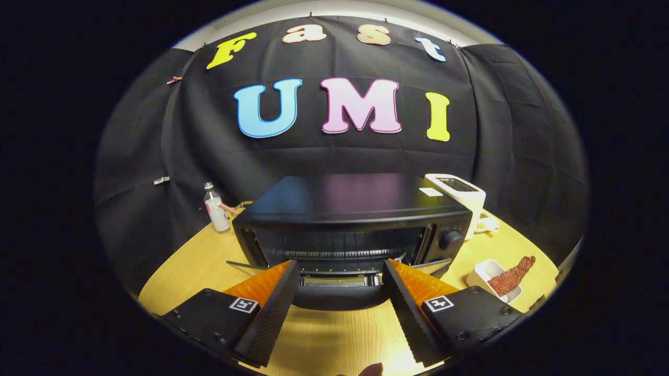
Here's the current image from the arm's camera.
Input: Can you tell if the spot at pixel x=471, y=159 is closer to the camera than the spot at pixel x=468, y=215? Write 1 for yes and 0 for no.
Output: 0
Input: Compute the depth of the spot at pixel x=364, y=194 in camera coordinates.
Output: 26 centimetres
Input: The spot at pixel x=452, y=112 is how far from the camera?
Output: 69 centimetres
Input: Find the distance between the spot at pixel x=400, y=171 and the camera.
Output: 79 centimetres
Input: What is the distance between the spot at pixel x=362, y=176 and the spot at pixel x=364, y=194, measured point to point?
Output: 11 centimetres
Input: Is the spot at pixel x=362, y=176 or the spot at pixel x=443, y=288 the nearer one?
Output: the spot at pixel x=443, y=288
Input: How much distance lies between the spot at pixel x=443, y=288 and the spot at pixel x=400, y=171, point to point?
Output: 78 centimetres
